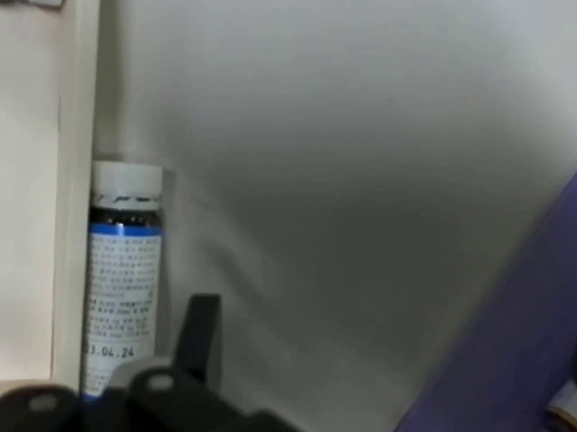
**Question:** Camera distance of the white cap at pixel (127, 184) in cm? Just the number.
**Answer:** 20.2

**Question:** Distance from the small blue-banded bottle at pixel (121, 290) to the white cap at pixel (127, 184) in cm? Just the number.
**Answer:** 3.3

**Question:** Taking depth into account, what's the distance between the spot at (14, 277) and the spot at (369, 374) in cm? Just the number.
**Answer:** 14.0

**Question:** Estimate the camera's range to the small blue-banded bottle at pixel (121, 290). (Unit: cm) Just the number.
**Answer:** 20.5

**Question:** Work out how far the spot at (109, 227) is from the camera's viewpoint. (Unit: cm) Just the number.
**Answer:** 20.1

**Question:** What's the camera's distance to the spot at (14, 277) in cm? Just the number.
**Answer:** 20.9

